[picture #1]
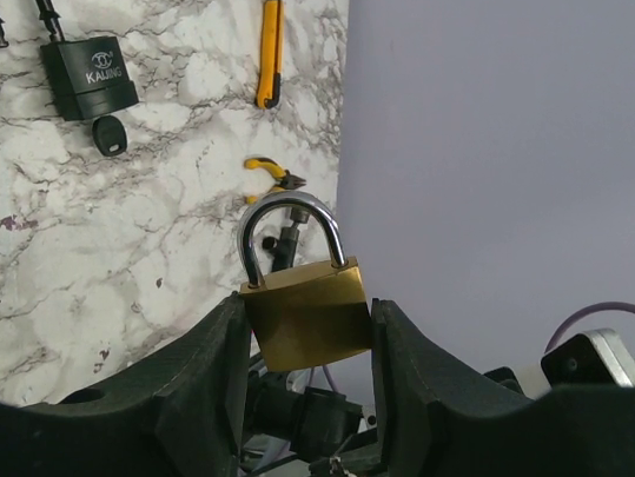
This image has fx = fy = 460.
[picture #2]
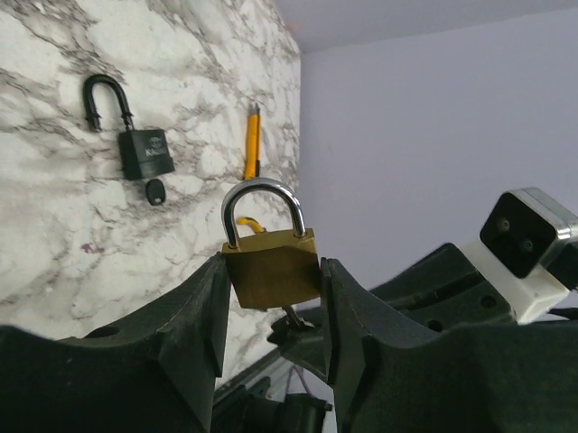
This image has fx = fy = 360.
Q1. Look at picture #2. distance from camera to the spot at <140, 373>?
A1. Roughly 6.2 cm from the viewpoint.

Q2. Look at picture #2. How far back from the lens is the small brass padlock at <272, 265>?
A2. I'd estimate 14.0 cm.

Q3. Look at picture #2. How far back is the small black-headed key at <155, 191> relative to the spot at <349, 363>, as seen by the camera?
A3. The small black-headed key at <155, 191> is 28.3 cm farther back.

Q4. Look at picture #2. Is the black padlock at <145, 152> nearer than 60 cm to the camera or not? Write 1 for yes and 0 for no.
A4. 1

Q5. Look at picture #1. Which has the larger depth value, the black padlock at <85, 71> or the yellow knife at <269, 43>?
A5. The yellow knife is deeper.

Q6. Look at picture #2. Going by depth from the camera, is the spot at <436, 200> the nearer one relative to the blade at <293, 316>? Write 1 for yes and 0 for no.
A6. 0

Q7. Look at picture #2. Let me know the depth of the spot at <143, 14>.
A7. Roughly 38.0 cm.

